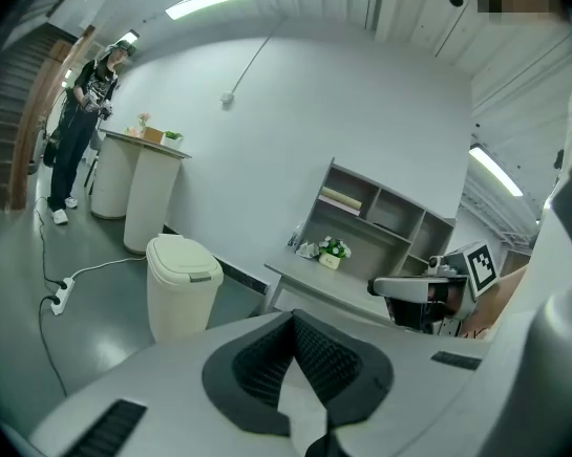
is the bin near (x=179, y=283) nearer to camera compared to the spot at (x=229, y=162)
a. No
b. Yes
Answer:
b
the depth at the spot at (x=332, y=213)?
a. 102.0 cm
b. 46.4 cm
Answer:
a
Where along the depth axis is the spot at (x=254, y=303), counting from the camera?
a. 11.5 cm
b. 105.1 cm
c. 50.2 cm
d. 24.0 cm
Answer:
b
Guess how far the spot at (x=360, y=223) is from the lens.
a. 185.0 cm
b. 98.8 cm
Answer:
b
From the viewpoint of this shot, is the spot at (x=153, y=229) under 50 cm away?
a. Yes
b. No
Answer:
b
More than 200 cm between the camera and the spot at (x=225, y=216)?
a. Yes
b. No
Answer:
b
